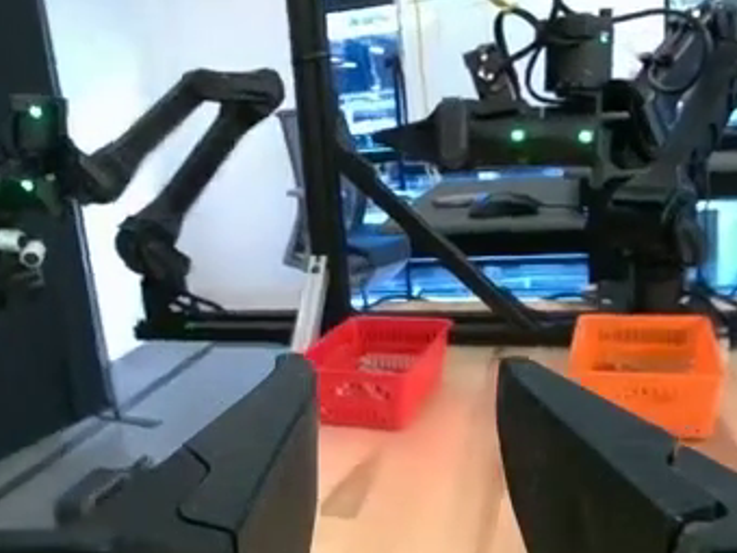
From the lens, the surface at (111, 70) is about 2.88 meters away.
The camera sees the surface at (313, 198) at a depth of 0.80 meters.
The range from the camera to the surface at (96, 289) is 2.75 meters.
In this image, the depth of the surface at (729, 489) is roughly 0.07 meters.
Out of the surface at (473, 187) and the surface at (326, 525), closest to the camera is the surface at (326, 525).
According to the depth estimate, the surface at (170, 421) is 2.81 meters from the camera.
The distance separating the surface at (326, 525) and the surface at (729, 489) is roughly 0.44 meters.
